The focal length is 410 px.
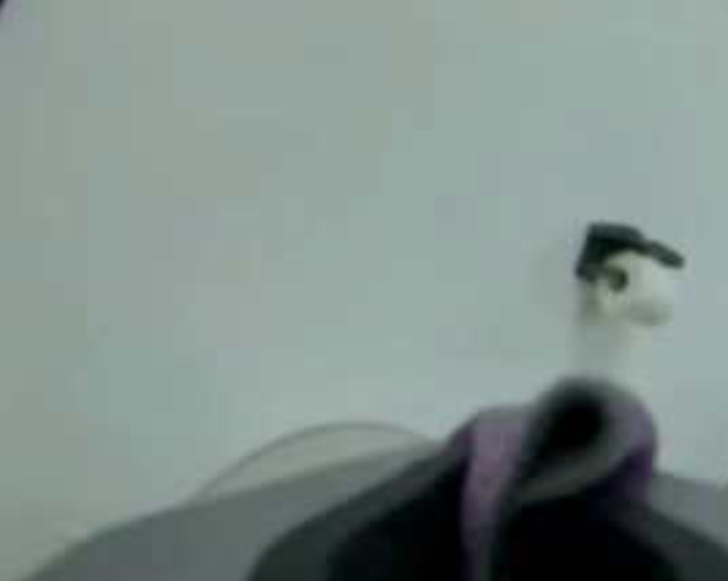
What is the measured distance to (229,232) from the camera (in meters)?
0.512

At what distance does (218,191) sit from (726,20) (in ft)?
3.701

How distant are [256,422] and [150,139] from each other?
1.240 ft

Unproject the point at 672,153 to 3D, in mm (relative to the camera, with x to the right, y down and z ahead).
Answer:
(585, -262, 607)

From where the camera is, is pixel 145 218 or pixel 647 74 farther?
pixel 647 74

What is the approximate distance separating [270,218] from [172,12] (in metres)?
0.293

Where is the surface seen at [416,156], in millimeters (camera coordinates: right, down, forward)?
(67, -182, 532)

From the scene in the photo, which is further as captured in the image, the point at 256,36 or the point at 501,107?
the point at 501,107

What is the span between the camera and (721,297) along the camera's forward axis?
69.7cm

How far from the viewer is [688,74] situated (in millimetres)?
584

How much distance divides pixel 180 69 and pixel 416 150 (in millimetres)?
321

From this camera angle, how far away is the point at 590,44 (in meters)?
0.541

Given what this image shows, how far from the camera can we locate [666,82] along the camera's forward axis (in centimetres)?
57.9

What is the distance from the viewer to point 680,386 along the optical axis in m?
0.709

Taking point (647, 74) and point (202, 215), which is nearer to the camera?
point (202, 215)

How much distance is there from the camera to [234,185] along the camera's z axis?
50.3 centimetres

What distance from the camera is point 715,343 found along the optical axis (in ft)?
2.344
